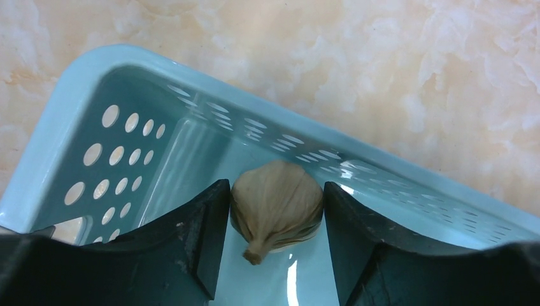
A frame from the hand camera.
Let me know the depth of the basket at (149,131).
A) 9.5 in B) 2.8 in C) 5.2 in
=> C)
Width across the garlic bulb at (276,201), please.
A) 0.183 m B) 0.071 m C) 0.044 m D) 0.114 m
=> C)
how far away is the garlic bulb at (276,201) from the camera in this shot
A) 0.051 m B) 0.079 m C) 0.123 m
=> C)
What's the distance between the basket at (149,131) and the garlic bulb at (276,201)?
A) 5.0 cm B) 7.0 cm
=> B)
